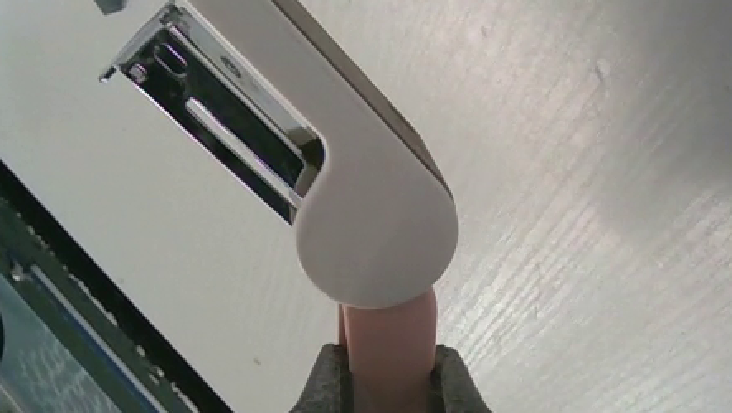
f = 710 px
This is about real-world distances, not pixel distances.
<question>If I drew a straight line from the point at (387, 172) to the point at (374, 321), how long would it be? A rough figure will do.</question>
<answer>~3 cm</answer>
<question>Estimate how far from the lens the point at (152, 407) is. A rough figure will do.</question>
<answer>~48 cm</answer>
<question>Taking the point at (698, 337) as the reference, how far behind it is the point at (126, 390) in depth? A rough figure will do.</question>
<answer>~33 cm</answer>
<question>Which is nearer to us in this shot, the point at (722, 147) or the point at (387, 172)?</question>
<answer>the point at (387, 172)</answer>
<question>Could you work out the distance between the point at (698, 337) and the point at (722, 147)? A rough figure will do.</question>
<answer>~5 cm</answer>
